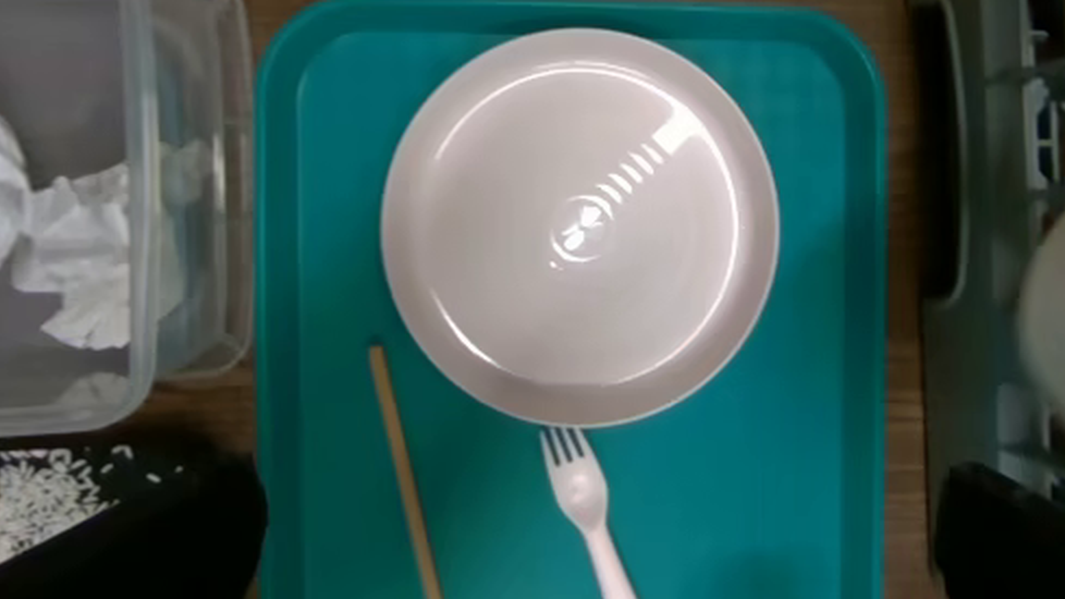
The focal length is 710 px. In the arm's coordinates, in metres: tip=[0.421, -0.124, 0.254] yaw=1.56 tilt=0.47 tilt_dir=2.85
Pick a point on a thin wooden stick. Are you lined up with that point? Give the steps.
Thin wooden stick: pixel (375, 349)
Going straight down, the gripper lands at: (529, 306)
Error right in the image ≈ -0.073 m
Error up in the image ≈ -0.021 m
Image right, in the arm's axes = (cos(yaw), sin(yaw)) = (cos(1.56), sin(1.56)) = (0.011, 1.000)
Image up, in the arm's axes = (-sin(yaw), cos(yaw)) = (-1.000, 0.011)
Move = error right · image right + error up · image up = -0.073 · (0.011, 1.000) + (-0.021) · (-1.000, 0.011) = (0.020, -0.073) m
New position = tip + move = (0.421, -0.124) + (0.020, -0.073) = (0.441, -0.197) m
Length of the move = √(0.020² + (-0.073)²) = 0.076 m
Lined up (within 0.02 m)? 0.076 ≥ 0.02, so no
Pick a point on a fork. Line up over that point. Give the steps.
Fork: pixel (573, 469)
Going straight down, the gripper lands at: (529, 306)
Error right in the image ≈ 0.022 m
Error up in the image ≈ -0.081 m
Image right, in the arm's axes = (cos(yaw), sin(yaw)) = (cos(1.56), sin(1.56)) = (0.011, 1.000)
Image up, in the arm's axes = (-sin(yaw), cos(yaw)) = (-1.000, 0.011)
Move = error right · image right + error up · image up = 0.022 · (0.011, 1.000) + (-0.081) · (-1.000, 0.011) = (0.081, 0.021) m
New position = tip + move = (0.421, -0.124) + (0.081, 0.021) = (0.502, -0.103) m
Length of the move = √(0.081² + 0.021²) = 0.084 m
Already lined up (within 0.02 m)? 0.084 ≥ 0.02, so no
